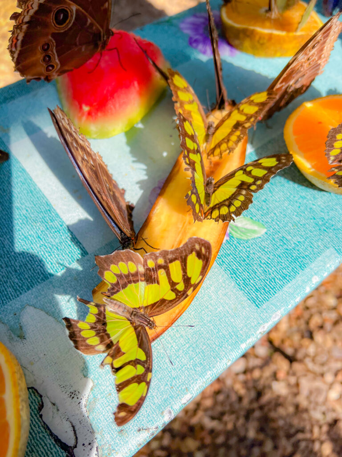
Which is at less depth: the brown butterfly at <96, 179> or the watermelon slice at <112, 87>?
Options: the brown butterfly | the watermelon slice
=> the brown butterfly
